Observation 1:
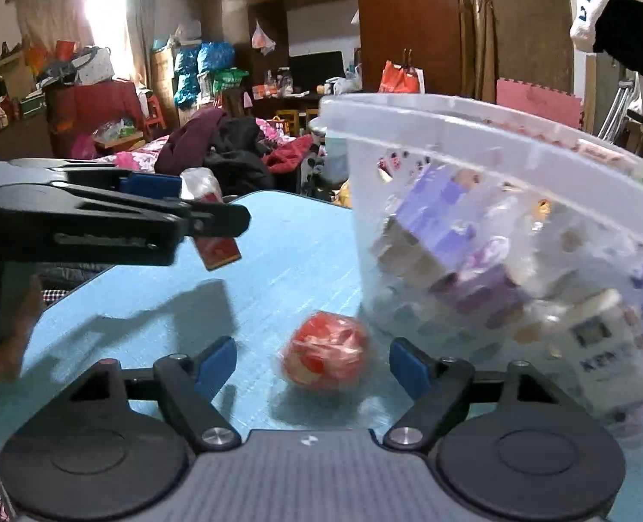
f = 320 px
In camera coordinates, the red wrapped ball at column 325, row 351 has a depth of 13 cm.
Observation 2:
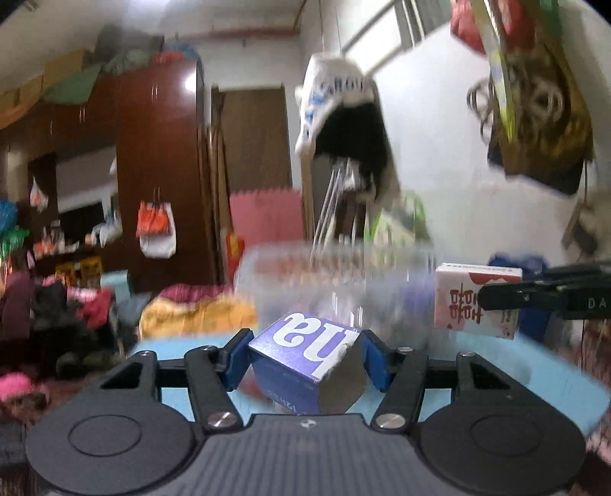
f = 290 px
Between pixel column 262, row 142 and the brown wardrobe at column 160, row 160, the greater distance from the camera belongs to pixel column 262, row 142.
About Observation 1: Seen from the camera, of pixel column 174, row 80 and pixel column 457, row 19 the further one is pixel column 174, row 80.
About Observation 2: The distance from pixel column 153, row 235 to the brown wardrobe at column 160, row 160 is 65 cm.
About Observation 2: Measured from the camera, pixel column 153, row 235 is 214 cm away.
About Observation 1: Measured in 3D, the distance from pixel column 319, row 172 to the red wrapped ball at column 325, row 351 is 112 cm.
